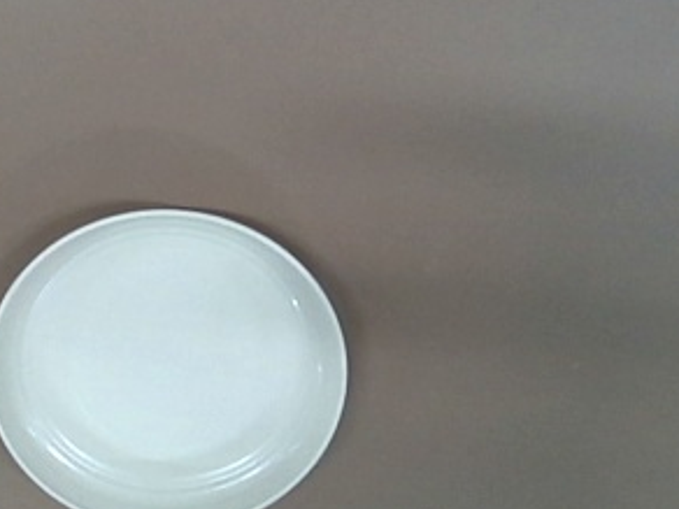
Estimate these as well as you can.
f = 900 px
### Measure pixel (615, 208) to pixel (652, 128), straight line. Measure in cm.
4.6

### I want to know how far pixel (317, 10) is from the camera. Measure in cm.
45.5

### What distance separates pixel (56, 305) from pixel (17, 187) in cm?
7.0

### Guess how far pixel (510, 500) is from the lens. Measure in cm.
57.4

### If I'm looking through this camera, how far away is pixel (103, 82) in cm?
45.1

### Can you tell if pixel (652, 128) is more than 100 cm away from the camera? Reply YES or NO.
NO

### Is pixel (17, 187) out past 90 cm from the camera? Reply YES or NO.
NO

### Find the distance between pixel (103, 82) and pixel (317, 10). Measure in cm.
11.6

